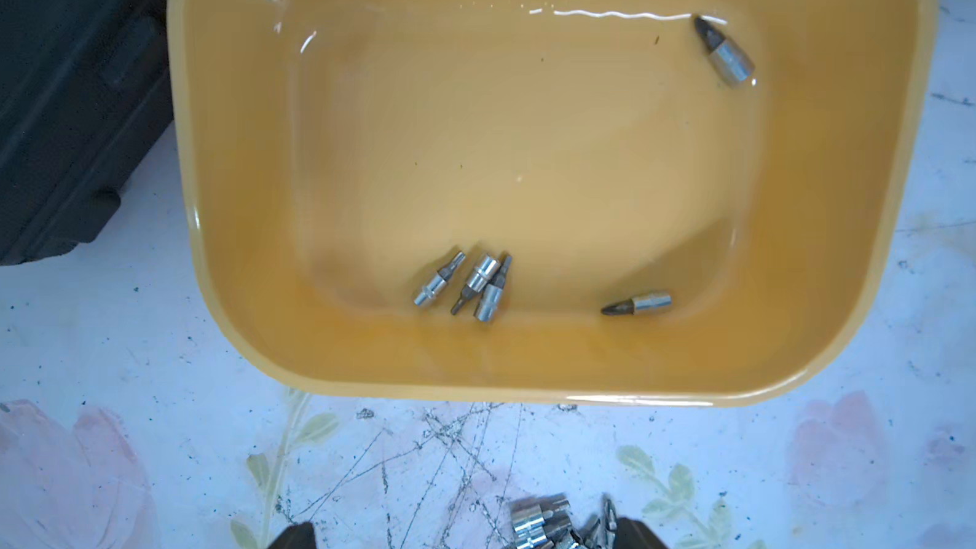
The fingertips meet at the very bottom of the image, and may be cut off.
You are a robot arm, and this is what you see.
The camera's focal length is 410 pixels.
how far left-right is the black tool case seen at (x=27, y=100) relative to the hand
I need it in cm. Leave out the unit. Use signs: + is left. +15.1
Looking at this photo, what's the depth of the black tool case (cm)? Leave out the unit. 14.3
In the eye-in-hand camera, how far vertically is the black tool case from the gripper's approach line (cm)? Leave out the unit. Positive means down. -8.5
